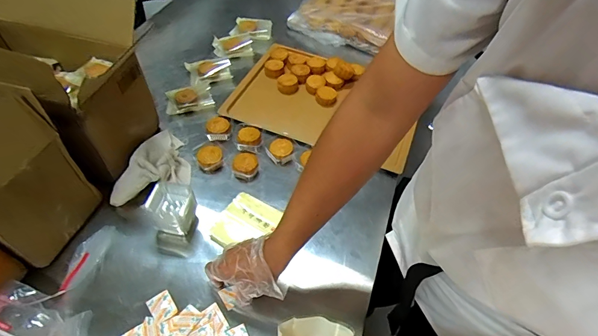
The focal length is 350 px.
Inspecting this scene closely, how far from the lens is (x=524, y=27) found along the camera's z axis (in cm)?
21.7

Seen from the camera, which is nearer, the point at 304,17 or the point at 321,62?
the point at 321,62

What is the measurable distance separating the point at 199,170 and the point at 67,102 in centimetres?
25.3

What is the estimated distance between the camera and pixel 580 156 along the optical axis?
166 mm

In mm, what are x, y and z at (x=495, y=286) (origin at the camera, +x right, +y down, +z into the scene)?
(164, 99, 288)

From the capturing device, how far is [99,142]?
25.28 inches

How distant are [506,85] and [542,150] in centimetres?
6.3

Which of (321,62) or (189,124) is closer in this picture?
(189,124)

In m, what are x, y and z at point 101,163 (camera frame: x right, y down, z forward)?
(-0.374, -0.009, 0.669)

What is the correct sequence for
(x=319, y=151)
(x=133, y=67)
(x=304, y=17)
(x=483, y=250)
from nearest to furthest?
1. (x=483, y=250)
2. (x=319, y=151)
3. (x=133, y=67)
4. (x=304, y=17)

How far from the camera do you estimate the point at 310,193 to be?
1.423 feet

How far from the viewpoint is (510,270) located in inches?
10.66

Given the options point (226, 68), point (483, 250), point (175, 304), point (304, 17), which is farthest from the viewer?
point (304, 17)

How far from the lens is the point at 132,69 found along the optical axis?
2.039 feet

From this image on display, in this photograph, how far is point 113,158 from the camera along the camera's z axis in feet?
2.263

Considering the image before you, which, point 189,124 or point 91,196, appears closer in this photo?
point 91,196

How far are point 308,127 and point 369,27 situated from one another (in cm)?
33.9

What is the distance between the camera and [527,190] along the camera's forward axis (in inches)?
7.43

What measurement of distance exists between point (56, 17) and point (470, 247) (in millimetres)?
770

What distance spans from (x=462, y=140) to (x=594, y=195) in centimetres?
19.2

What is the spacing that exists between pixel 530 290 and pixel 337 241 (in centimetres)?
39.7

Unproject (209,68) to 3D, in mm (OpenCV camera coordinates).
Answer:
(-221, -248, 874)

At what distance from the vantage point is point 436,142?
0.366 metres
